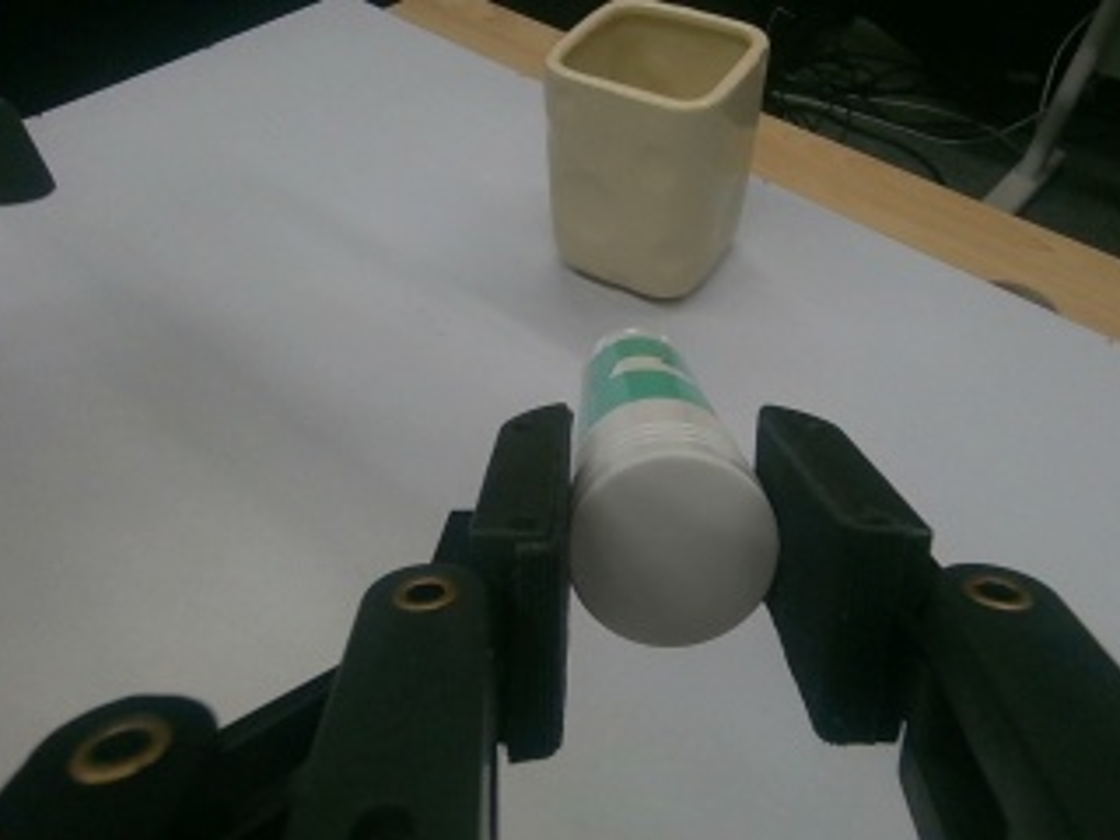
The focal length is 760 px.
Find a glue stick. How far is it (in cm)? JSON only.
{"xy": [670, 516], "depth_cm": 8.7}
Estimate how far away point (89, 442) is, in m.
0.324
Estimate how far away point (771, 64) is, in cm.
182.2
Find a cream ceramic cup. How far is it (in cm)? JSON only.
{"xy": [656, 68], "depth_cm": 36.4}
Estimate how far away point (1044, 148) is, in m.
1.508
